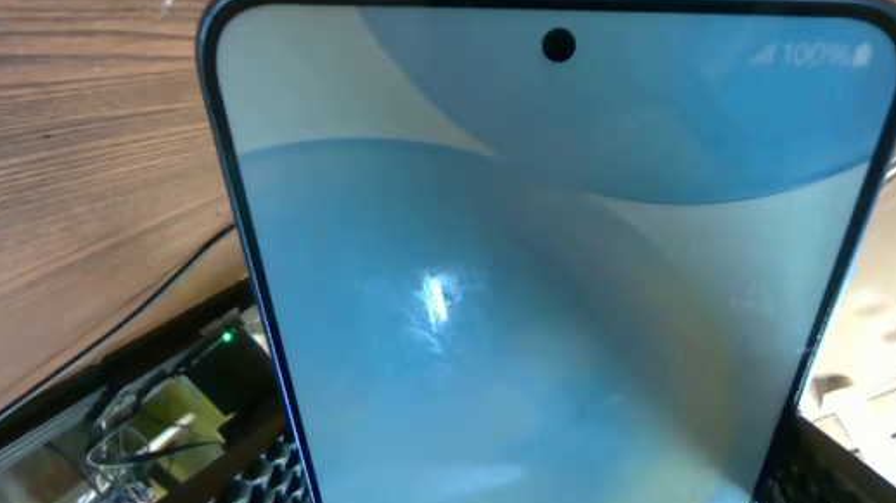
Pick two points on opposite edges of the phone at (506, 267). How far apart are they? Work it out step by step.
Physical size: about 7.5 cm
Edges: (248, 267), (848, 267)
Size in pixels = 848 - 248 = 600 px
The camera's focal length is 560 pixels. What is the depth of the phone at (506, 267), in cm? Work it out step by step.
Depth = focal length * physical size / size in pixels = 560 * 7.5 / 600 = 7.0 cm
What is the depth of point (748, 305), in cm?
7.2
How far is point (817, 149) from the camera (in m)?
0.062
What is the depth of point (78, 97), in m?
0.172
